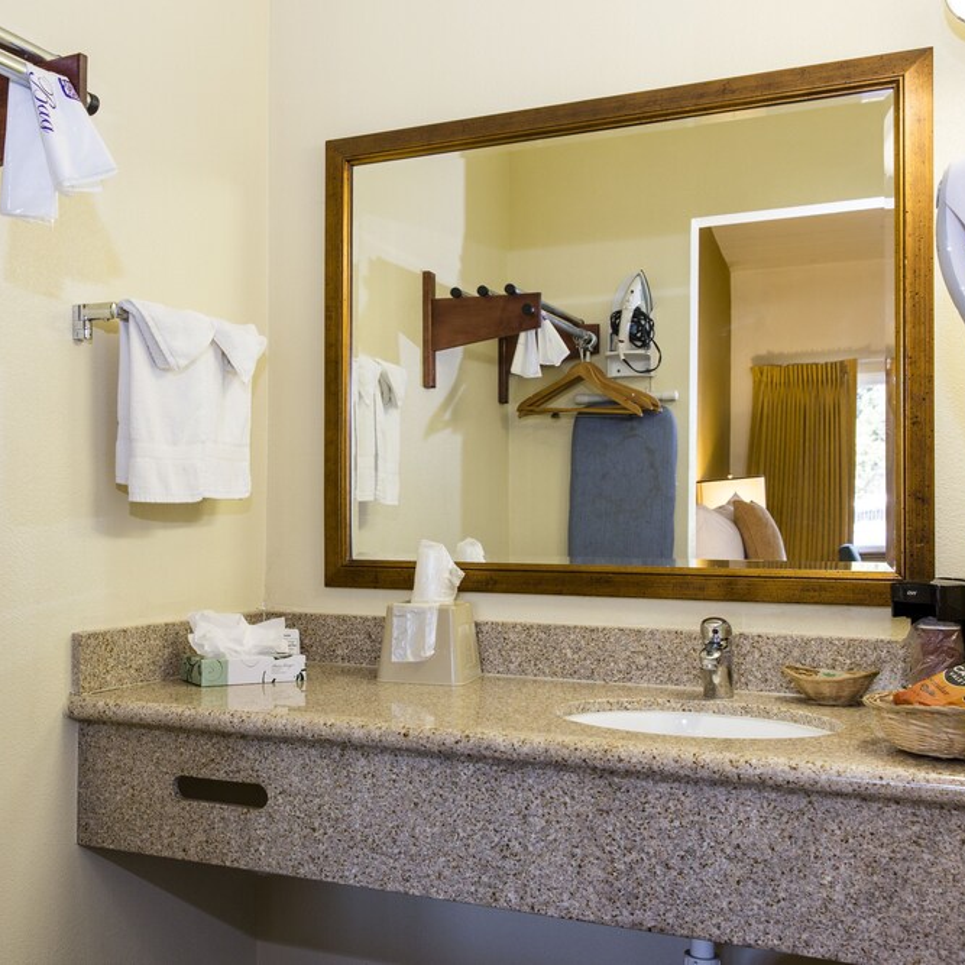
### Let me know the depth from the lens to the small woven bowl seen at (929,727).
Around 220.8 centimeters.

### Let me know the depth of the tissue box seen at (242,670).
Around 289.6 centimeters.

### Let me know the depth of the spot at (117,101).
Around 284.0 centimeters.

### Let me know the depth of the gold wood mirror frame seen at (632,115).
Around 296.8 centimeters.

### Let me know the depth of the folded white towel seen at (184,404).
Around 280.5 centimeters.

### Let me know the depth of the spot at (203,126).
Around 310.9 centimeters.

